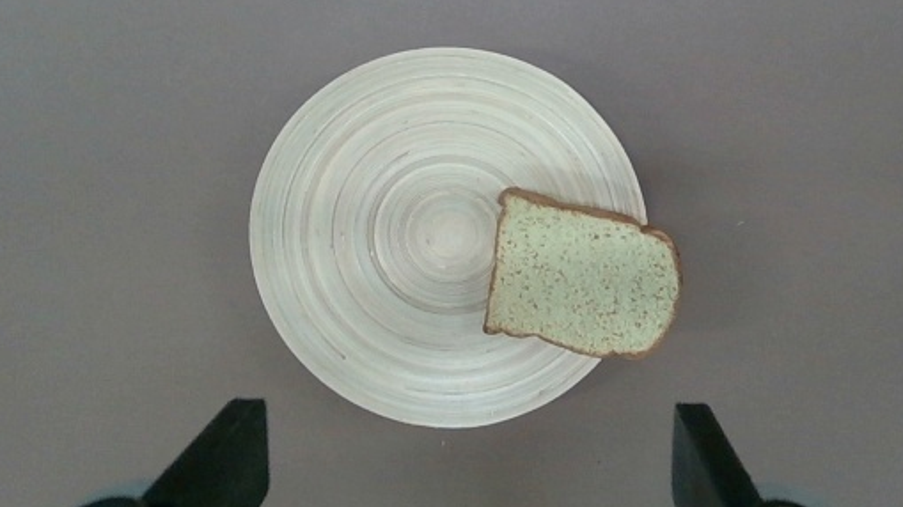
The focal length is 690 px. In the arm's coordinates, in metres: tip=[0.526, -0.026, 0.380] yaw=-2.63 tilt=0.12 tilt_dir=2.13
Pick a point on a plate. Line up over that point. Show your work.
Plate: at (375, 210)
Going straight down, the gripper lands at: (499, 140)
Error right in the image ≈ -0.098 m
Error up in the image ≈ -0.055 m
Image right, in the arm's axes = (cos(yaw), sin(yaw)) = (cos(-2.63), sin(-2.63)) = (-0.872, -0.490)
Image up, in the arm's axes = (-sin(yaw), cos(yaw)) = (0.490, -0.872)
Move = error right × image right + error up × image up = -0.098 × (-0.872, -0.490) + (-0.055) × (0.490, -0.872) = (0.059, 0.096) m
New position = tip + move = (0.526, -0.026) + (0.059, 0.096) = (0.585, 0.070) m
Length of the move = √(0.059² + 0.096²) = 0.113 m
Already lined up (within 0.02 m)? 0.113 ≥ 0.02, so no
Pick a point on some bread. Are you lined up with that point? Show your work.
Bread: at (584, 277)
Going straight down, the gripper lands at: (499, 140)
Error right in the image ≈ 0.062 m
Error up in the image ≈ -0.099 m
Image right, in the arm's axes = (cos(yaw), sin(yaw)) = (cos(-2.63), sin(-2.63)) = (-0.872, -0.490)
Image up, in the arm's axes = (-sin(yaw), cos(yaw)) = (0.490, -0.872)
Move = error right × image right + error up × image up = 0.062 × (-0.872, -0.490) + (-0.099) × (0.490, -0.872) = (-0.103, 0.056) m
New position = tip + move = (0.526, -0.026) + (-0.103, 0.056) = (0.423, 0.030) m
Length of the move = √((-0.103)² + 0.056²) = 0.117 m
Lined up (within 0.02 m)? 0.117 ≥ 0.02, so no
